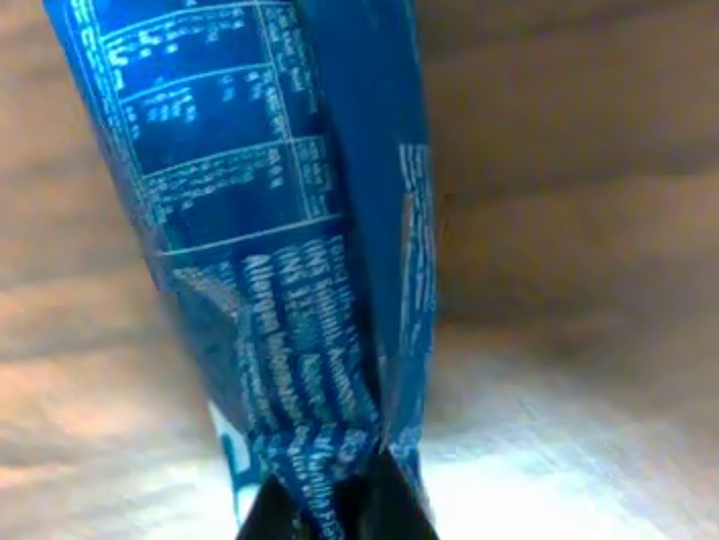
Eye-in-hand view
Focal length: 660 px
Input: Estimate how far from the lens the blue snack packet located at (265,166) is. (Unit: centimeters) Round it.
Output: 8 centimeters
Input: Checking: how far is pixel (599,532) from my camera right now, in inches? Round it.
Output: 5 inches
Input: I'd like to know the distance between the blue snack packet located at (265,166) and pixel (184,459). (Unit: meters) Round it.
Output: 0.07 meters
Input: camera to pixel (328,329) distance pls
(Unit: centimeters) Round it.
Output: 8 centimeters
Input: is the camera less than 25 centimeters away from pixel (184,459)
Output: yes
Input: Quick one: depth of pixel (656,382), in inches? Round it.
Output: 4 inches
